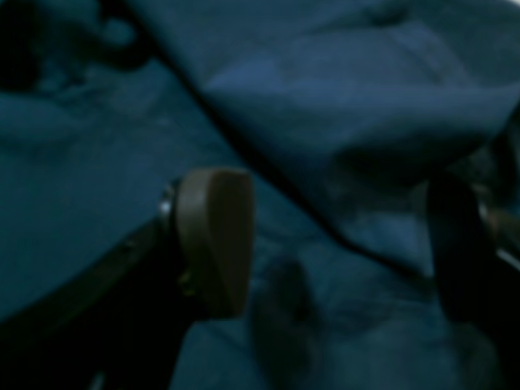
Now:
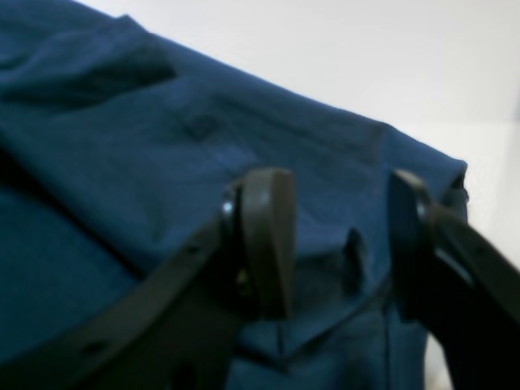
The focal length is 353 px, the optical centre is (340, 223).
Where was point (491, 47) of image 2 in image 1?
out of view
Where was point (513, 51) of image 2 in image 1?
out of view
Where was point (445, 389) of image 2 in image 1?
out of view
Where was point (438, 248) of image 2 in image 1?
on the gripper
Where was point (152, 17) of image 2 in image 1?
out of view
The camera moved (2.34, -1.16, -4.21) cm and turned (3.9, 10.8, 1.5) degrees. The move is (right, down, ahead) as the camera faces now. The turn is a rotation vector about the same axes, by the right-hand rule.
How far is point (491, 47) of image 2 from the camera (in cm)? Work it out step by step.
Match in image 1: out of view, so can't triangulate
Depth by eye ≈ 26.0 cm
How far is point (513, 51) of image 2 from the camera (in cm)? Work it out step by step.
Match in image 1: out of view, so can't triangulate
Depth by eye ≈ 26.6 cm
